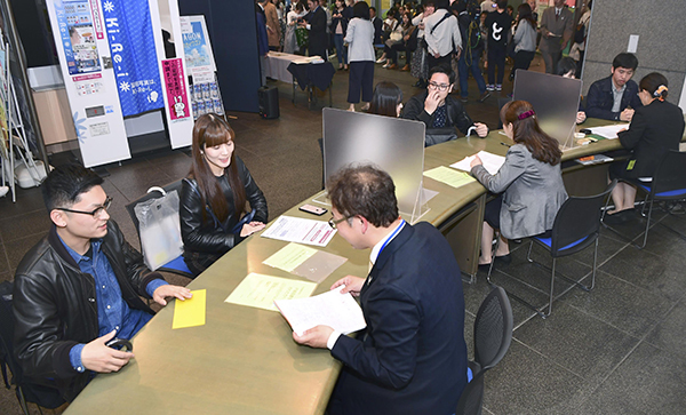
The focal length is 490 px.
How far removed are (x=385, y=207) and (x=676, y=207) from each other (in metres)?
4.07

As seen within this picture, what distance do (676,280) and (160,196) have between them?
11.3 ft

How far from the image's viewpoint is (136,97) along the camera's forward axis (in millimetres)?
5469

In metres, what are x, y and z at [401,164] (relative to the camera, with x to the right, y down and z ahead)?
(0.31, -0.23, 2.59)

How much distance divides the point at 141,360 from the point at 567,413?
1.98 meters

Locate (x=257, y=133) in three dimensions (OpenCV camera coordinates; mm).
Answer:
(-1194, -1042, 6844)

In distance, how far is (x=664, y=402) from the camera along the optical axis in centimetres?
243

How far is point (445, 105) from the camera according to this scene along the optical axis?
3943 mm

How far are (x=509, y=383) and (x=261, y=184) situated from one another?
10.8ft

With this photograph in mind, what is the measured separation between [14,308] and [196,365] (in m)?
0.67

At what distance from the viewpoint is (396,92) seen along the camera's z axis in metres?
3.39

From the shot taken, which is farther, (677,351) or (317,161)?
(317,161)

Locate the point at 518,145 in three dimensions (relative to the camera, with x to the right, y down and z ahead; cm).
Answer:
(107, -37, 296)

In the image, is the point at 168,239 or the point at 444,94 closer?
the point at 168,239

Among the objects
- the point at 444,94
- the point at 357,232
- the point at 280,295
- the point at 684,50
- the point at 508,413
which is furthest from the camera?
the point at 684,50

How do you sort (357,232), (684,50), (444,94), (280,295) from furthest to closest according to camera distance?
(684,50), (444,94), (280,295), (357,232)

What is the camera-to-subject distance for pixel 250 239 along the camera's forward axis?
96.3 inches

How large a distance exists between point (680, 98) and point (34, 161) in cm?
679

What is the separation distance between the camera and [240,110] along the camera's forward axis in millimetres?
7852

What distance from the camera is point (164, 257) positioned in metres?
2.68

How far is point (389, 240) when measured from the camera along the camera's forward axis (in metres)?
1.60

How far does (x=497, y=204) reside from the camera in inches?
137
